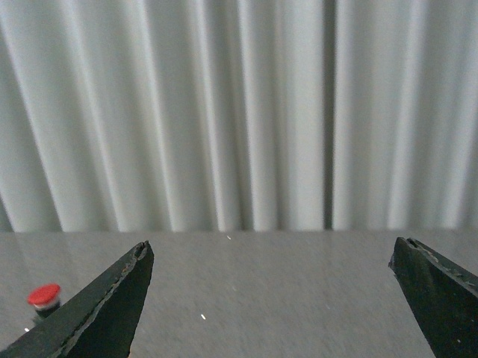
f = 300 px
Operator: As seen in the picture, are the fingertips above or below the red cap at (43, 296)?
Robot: Above.
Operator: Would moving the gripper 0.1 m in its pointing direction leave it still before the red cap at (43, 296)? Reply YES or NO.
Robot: YES.
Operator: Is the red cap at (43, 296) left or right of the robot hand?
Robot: left
